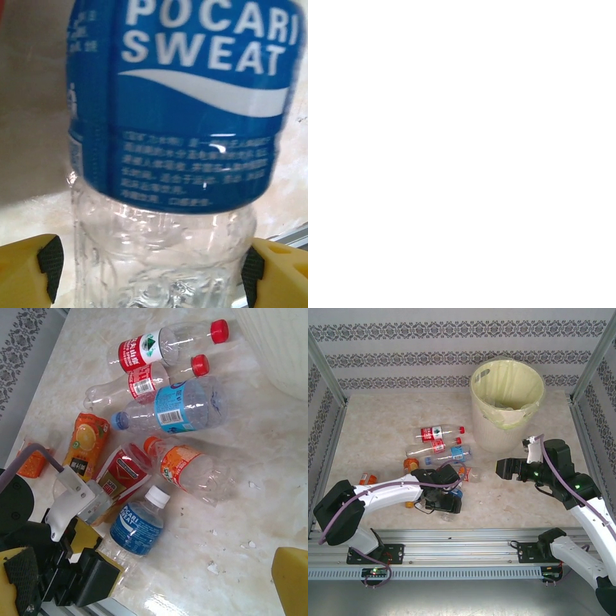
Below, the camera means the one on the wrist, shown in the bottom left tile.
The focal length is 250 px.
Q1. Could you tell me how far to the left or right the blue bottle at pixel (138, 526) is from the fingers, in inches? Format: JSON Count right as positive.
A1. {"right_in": -0.8}

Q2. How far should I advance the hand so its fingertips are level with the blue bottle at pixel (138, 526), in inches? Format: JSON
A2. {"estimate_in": 7.8}

